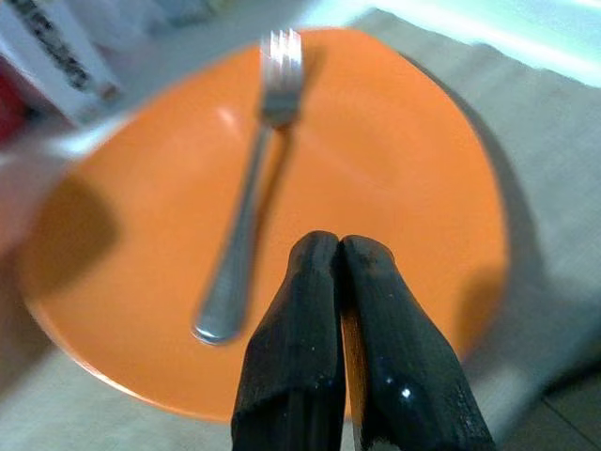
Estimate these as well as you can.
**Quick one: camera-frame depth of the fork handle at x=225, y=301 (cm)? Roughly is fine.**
17

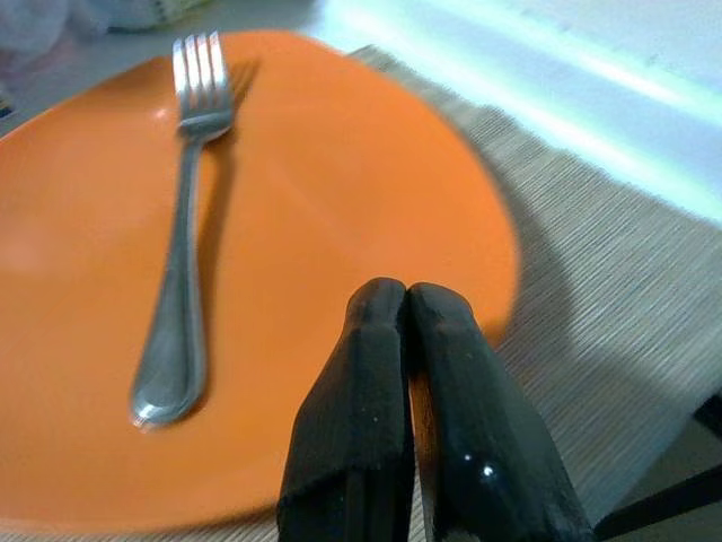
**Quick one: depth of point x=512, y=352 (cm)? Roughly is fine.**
15

